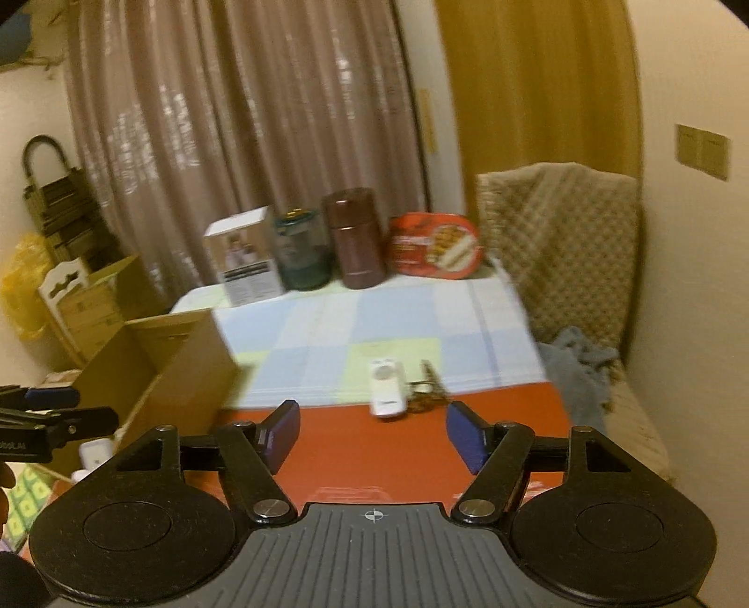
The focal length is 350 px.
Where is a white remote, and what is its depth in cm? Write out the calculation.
Location: (388, 389)
Endpoints: (370, 388), (407, 387)
Size in the image = √((407 - 370)² + (388 - 387)²) = 37 px
Actual size ≈ 5.0 cm
Depth = focal length × actual size / size in the image = 350 × 5.0 / 37 = 47.3 cm
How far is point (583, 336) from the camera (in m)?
0.739
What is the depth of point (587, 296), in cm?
76.2
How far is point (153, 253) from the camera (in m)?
1.717
